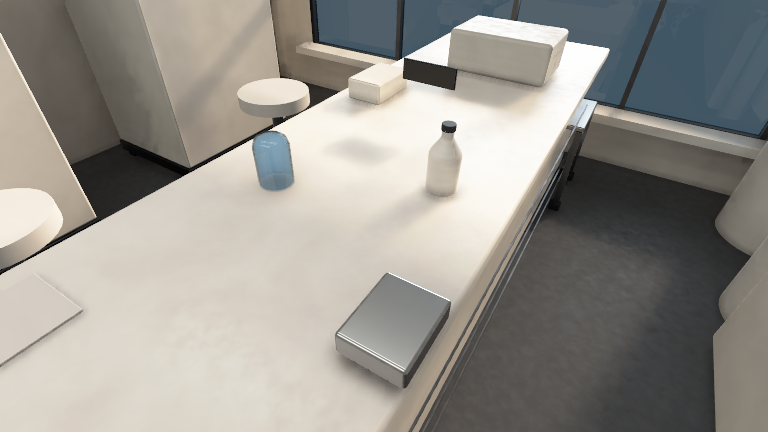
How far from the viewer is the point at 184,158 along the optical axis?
2.68m

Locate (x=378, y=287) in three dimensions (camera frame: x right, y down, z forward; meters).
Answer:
(-0.012, 0.151, 0.870)

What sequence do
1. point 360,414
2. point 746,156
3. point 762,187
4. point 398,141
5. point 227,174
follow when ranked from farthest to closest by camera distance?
point 746,156 → point 762,187 → point 398,141 → point 227,174 → point 360,414

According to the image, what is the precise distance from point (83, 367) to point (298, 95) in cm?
204.1

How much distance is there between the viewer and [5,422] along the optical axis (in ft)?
2.31

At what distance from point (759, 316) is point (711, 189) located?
1726mm

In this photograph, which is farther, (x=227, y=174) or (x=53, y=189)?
(x=53, y=189)

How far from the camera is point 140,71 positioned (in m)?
2.42

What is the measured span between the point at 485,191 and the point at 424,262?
0.38m

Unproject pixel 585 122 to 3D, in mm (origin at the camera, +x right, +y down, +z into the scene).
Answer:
(1163, -540, 2381)

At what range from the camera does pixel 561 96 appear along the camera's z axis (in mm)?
1898

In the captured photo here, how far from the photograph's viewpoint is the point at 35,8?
8.252 feet

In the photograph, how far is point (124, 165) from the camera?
298.8cm

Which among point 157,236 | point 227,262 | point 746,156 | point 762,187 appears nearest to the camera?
point 227,262

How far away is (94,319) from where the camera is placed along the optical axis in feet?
2.87

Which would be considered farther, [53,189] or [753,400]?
[53,189]

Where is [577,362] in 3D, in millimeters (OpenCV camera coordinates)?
(849, 643, 1810)

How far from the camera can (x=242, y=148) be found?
4.783 feet

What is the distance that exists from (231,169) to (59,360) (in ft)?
2.33

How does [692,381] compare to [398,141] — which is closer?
[398,141]

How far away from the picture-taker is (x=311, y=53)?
12.636 feet

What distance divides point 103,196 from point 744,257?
12.881 feet

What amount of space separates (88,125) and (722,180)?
4490mm
